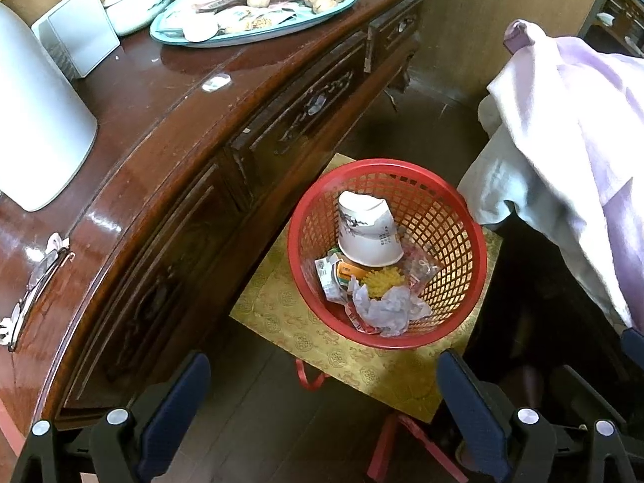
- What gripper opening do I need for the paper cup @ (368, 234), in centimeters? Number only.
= 7.1
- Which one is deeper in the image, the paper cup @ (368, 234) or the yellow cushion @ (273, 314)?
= yellow cushion
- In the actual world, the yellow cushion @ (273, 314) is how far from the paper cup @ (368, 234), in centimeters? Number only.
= 20.6
